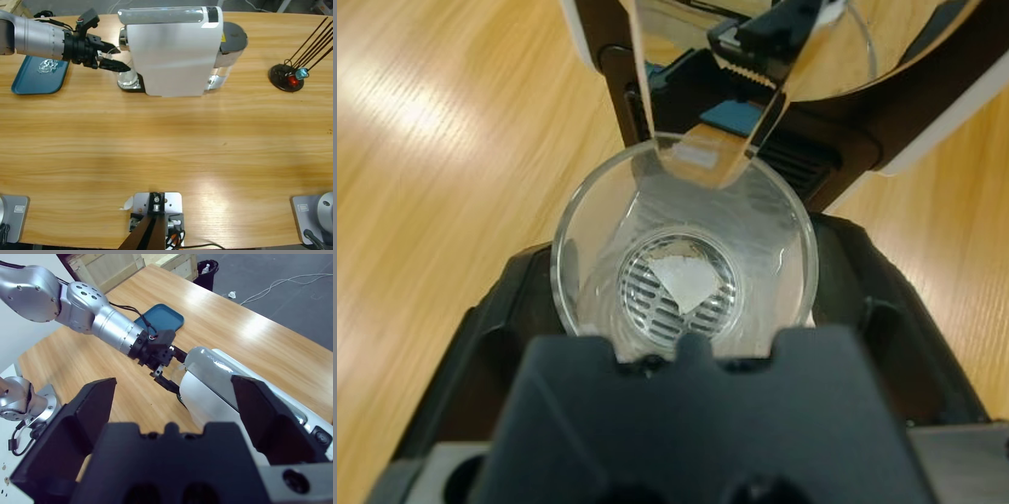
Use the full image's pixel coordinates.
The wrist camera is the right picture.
* **distance camera to the surface at (x=926, y=193):** 22.5 cm
* **less depth (the surface at (x=470, y=212) vs the surface at (x=880, y=326)):** the surface at (x=880, y=326)
* **lens-to-surface at (x=411, y=182) distance:** 22.7 cm
* **range to the surface at (x=346, y=63):** 25.3 cm
* **nearest to cam (the surface at (x=956, y=295)|the surface at (x=348, y=61)):** the surface at (x=956, y=295)
